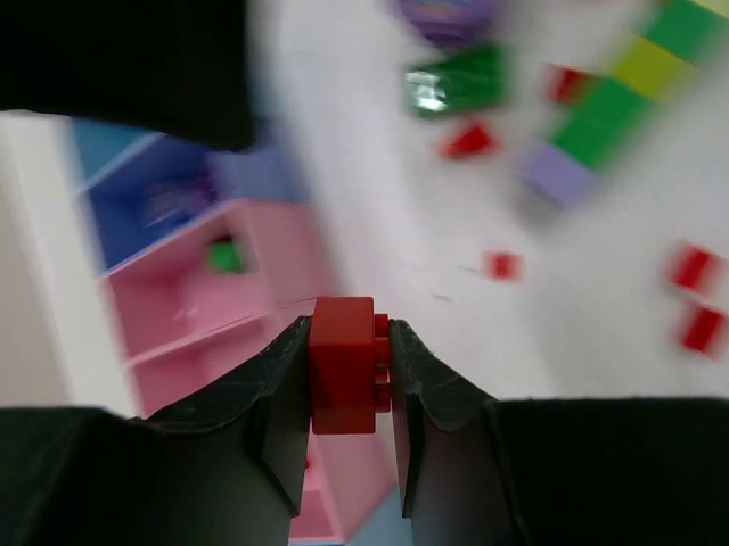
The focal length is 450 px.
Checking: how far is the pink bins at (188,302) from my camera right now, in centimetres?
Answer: 41.5 cm
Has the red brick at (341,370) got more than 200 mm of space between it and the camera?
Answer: no
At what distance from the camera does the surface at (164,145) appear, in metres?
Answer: 0.335 m
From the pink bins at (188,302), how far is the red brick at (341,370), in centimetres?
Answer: 34.6 cm
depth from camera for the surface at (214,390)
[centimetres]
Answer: 8.2 cm
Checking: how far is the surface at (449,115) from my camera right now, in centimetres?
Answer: 29.0 cm
